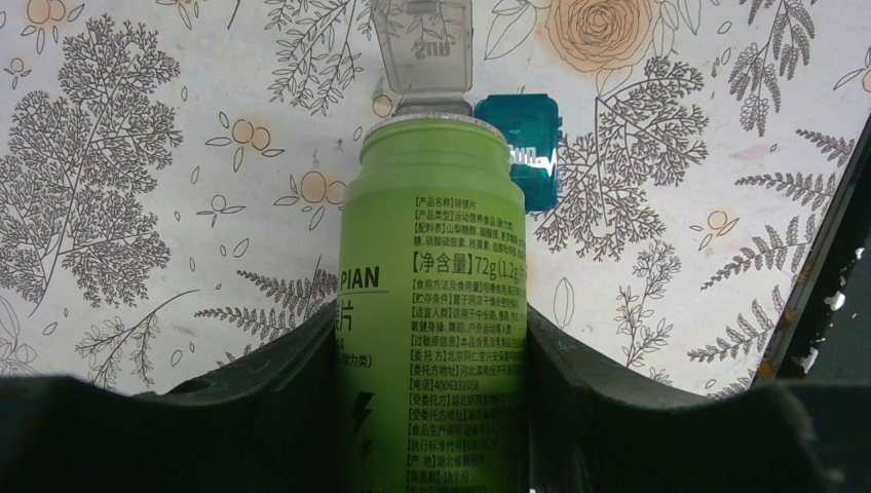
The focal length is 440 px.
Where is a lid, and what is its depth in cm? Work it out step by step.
Position in the image: (421, 26)
Endpoints: (381, 49), (470, 47)
Size in the image = √((470 − 381)² + (49 − 47)²) = 89 px
Physical size ≈ 3.5 cm
Depth = focal length × physical size ÷ size in the image = 440 × 3.5 ÷ 89 = 17.3 cm
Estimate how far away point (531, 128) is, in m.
0.150
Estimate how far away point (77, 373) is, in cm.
19.9
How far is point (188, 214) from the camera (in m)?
0.186
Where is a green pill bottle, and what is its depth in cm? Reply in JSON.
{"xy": [430, 303], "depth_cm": 9.4}
